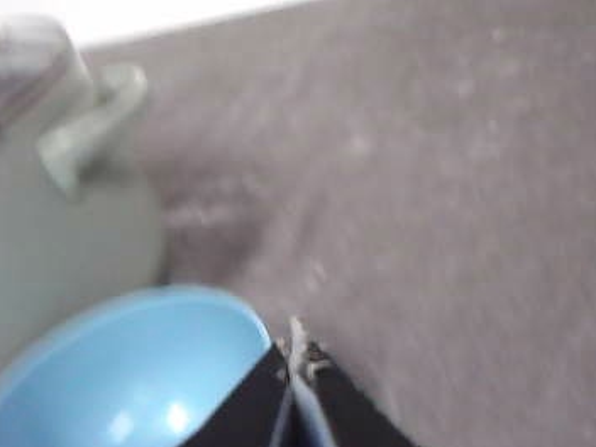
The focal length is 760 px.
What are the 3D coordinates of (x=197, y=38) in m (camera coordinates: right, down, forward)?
(-0.110, -0.203, 0.830)

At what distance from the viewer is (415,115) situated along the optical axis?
0.520m

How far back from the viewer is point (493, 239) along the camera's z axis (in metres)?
0.381

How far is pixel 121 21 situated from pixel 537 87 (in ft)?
1.864

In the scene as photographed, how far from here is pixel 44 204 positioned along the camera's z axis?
32.6 centimetres

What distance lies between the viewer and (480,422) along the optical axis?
29.1 cm

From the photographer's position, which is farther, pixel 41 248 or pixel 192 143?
pixel 192 143

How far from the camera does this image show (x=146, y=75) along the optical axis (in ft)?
2.519

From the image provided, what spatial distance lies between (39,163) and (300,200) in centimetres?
18.5

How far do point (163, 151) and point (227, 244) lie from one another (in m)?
0.175

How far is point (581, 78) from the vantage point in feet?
1.607

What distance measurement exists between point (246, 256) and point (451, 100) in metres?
0.189

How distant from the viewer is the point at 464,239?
0.388 metres

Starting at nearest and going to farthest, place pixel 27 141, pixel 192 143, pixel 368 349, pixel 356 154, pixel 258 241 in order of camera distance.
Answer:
pixel 27 141 < pixel 368 349 < pixel 258 241 < pixel 356 154 < pixel 192 143

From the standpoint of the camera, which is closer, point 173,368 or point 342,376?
point 342,376

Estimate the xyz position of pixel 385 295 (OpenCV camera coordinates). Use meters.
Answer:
(0.042, 0.035, 0.370)

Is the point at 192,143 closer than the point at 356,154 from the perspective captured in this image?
No

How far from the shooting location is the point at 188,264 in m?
0.448

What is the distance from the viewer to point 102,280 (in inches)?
13.89

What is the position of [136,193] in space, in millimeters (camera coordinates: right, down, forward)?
(-81, -15, 383)

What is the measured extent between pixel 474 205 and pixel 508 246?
44 mm

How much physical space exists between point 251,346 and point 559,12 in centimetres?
42.0

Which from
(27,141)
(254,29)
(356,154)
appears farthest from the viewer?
(254,29)
